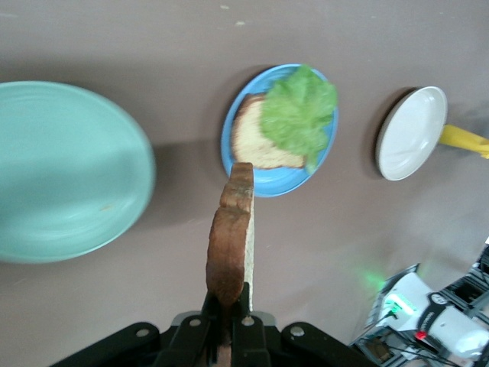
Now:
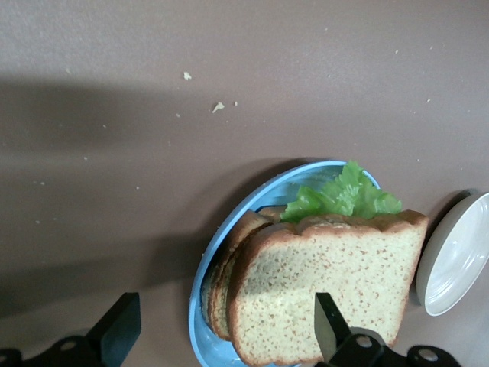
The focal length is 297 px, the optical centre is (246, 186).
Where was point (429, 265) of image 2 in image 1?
[384, 139]
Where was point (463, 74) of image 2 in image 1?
out of view
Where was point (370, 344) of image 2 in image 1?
on the gripper
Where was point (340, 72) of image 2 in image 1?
[308, 3]
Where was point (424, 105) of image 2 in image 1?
[370, 22]
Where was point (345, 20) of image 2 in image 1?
out of view
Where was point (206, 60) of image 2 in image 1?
out of view
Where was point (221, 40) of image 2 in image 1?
out of view
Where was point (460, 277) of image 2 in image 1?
[414, 155]
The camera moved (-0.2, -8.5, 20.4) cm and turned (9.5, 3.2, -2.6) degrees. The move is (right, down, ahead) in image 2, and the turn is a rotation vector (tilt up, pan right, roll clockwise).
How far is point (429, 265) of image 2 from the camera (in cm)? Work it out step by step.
Same point in image 1: (384, 139)
Lens distortion: small
With the camera's turn undone = (384, 139) rotated by (-9.5, -3.2, 2.6) degrees = (364, 195)
Parallax in y = 195 − 265 = -70 px
Pixels from centre = 195 − 186 = 9 px
Depth = (focal length × move down − pixels from centre × move ahead) ÷ parallax = (297 × (-8.5) − 9 × 20.4) ÷ (-70) = (-2524.5 − 183.6) ÷ (-70) = -2708.1 ÷ (-70) = 38.7 cm
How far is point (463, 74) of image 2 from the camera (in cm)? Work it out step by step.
Same point in image 1: out of view, so can't triangulate
Estimated depth ≈ 30.7 cm
